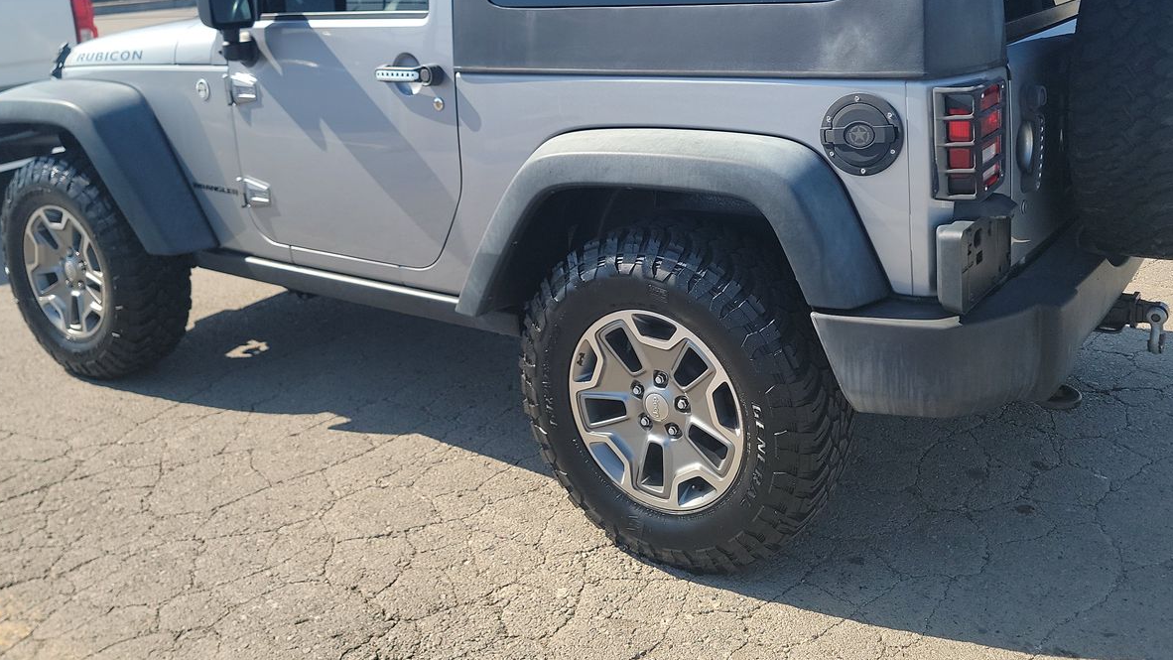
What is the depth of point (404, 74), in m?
2.700
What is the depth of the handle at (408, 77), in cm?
272.9
